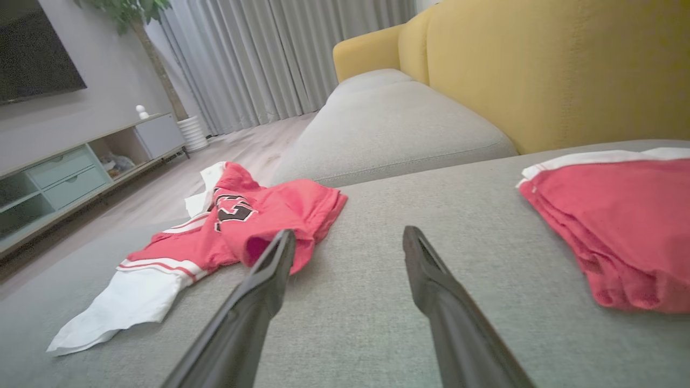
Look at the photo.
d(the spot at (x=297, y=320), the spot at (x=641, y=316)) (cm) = 21.3
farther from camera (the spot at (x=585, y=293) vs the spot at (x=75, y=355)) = spot at (x=75, y=355)
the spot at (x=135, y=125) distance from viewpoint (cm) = 221.8
